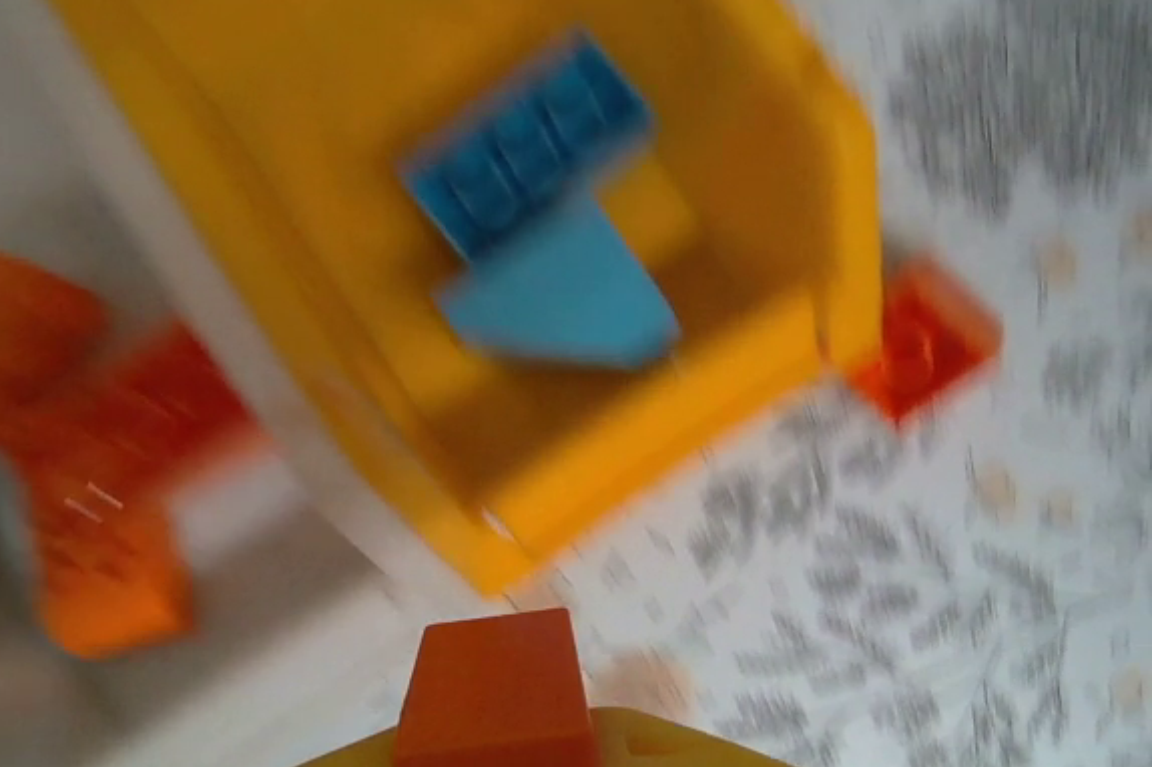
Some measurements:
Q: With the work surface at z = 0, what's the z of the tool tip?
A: 12.9 cm.
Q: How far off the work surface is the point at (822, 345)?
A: 3.5 cm.
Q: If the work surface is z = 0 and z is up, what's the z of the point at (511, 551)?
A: 4.4 cm.
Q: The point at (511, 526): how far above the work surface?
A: 4.5 cm.
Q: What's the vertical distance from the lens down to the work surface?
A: 22.5 cm.
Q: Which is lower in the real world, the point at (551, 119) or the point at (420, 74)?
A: The point at (420, 74).
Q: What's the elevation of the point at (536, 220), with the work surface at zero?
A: 2.7 cm.
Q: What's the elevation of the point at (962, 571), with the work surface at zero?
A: 0.0 cm.
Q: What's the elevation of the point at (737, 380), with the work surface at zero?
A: 3.9 cm.
